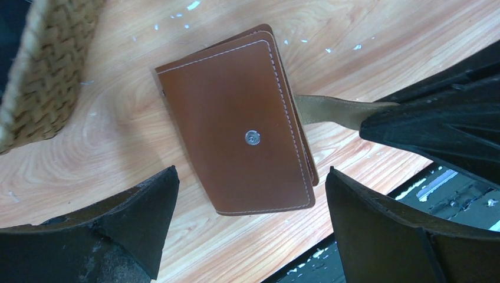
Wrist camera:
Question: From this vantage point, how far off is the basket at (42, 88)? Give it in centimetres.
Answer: 10.5 centimetres, roughly.

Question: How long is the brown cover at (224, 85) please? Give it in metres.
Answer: That's around 0.102 metres.

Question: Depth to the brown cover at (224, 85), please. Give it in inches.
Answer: I'd estimate 5.3 inches.

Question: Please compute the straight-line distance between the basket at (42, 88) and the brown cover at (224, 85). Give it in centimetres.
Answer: About 7.9 centimetres, straight-line.

